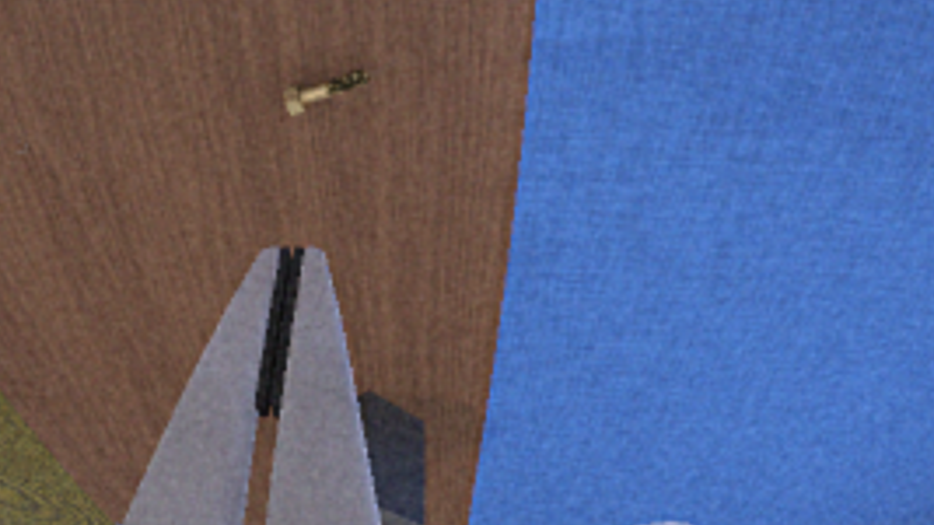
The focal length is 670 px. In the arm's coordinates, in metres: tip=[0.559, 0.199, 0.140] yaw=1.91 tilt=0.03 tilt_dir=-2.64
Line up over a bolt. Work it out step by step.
Bolt: at (323, 89)
Where the gripper would land: (330, 66)
Gap right in the picture ≈ -0.001 m
Gap up in the picture ≈ -0.004 m
Picture right, in the arm's axes = (cos(yaw), sin(yaw)) = (cos(1.91), sin(1.91)) = (-0.333, 0.943)
Picture up, in the arm's axes = (-sin(yaw), cos(yaw)) = (-0.943, -0.333)
Move = gap right × picture right + gap up × picture up = -0.001 × (-0.333, 0.943) + (-0.004) × (-0.943, -0.333) = (0.004, 0.000) m
New position = tip + move = (0.559, 0.199) + (0.004, 0.000) = (0.563, 0.199) m
Length of the move = √(0.004² + 0.000²) = 0.004 m
Lined up before moving (within 0.02 m)? 0.004 < 0.02, so yes
